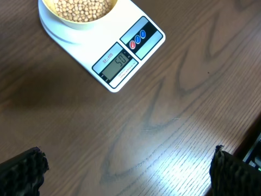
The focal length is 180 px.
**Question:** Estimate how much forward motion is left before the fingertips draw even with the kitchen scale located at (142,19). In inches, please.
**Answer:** 11.4 in.

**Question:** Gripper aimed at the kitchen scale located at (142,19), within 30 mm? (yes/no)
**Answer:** No.

